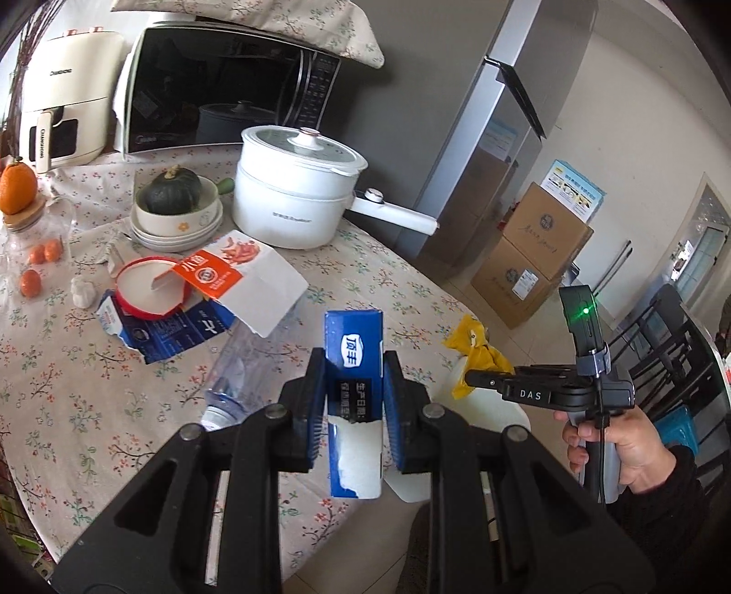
How far is it from the point at (324,367) over to the point at (462,289)?
(A) 80.2cm
(B) 125.7cm
(B) 125.7cm
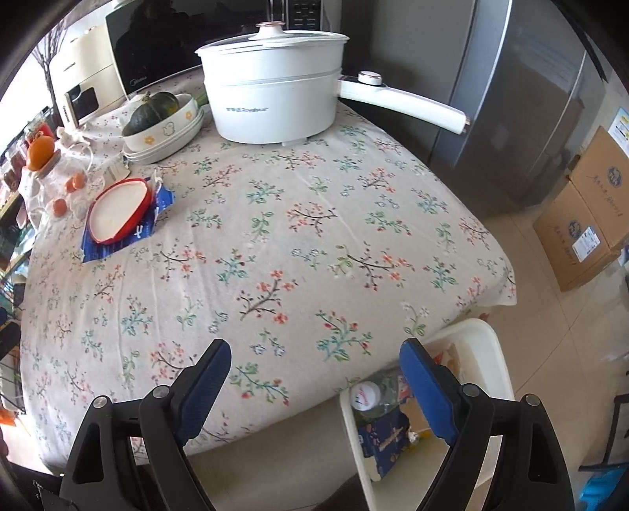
How far is it from the point at (370,169) over to the point at (344,324)?
(A) 22.9cm
(B) 34.6cm
(A) 22.9cm
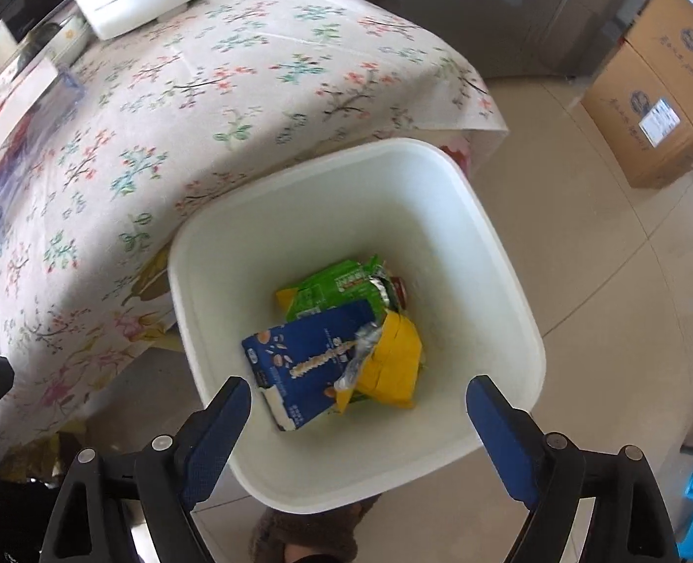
How far is it from the point at (550,106) over to the point at (581,345)?
(A) 62.4cm
(B) 580.8cm
(C) 276.1cm
(D) 131.2cm
(A) 62.4cm
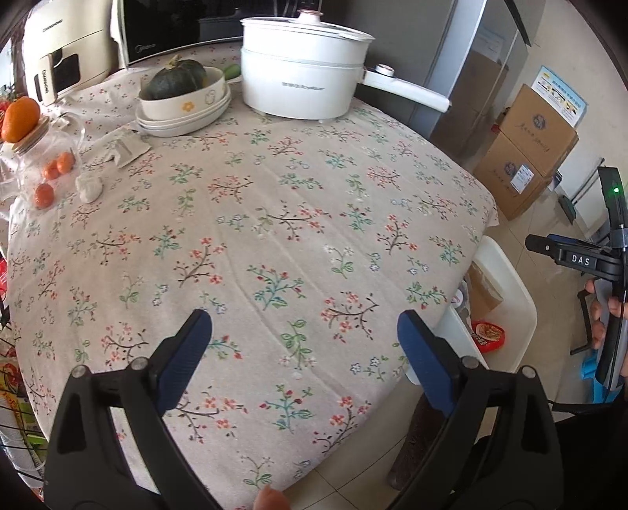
How far is it from the point at (380,420) over to the point at (187,283)?
(A) 48.5cm
(B) 98.2cm
(A) 48.5cm
